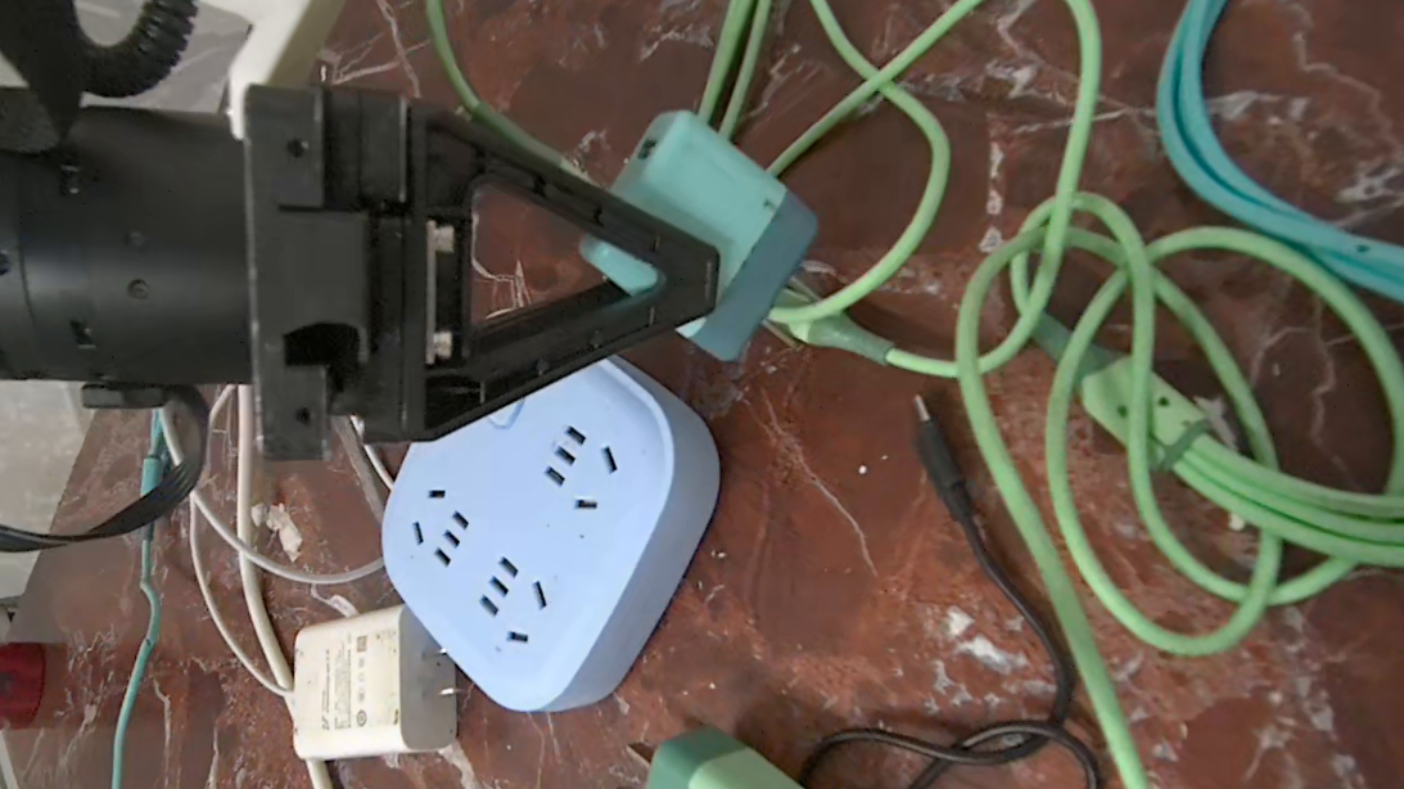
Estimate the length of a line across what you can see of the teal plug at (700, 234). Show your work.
Physical size ~ 4.7 cm
Opposite edges: (620, 172), (778, 294)
Size in the image = sqrt((778 - 620)**2 + (294 - 172)**2) = 200 px
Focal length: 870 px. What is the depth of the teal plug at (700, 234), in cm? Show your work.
Depth = focal length * physical size / size in the image = 870 * 4.7 / 200 = 20.4 cm
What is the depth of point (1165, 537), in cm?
17.8
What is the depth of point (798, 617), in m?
0.233
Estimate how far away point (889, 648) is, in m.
0.217
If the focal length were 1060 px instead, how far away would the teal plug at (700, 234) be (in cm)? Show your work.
Depth = focal length * physical size / size in the image = 1060 * 4.7 / 200 = 24.9 cm
